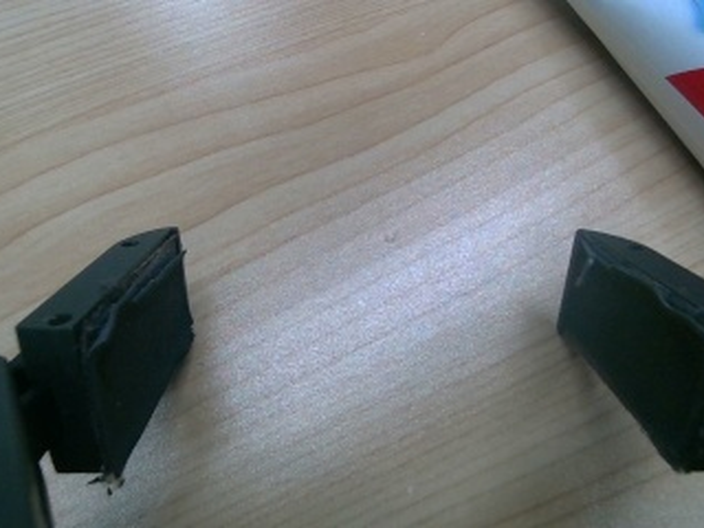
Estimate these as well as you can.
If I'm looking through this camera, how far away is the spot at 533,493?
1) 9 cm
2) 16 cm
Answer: 1)
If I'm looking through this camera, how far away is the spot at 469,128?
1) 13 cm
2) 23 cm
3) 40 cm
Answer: 1)
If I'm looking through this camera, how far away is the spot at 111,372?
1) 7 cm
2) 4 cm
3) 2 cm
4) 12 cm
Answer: 1)
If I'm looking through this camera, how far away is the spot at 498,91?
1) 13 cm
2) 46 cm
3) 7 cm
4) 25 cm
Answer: 1)
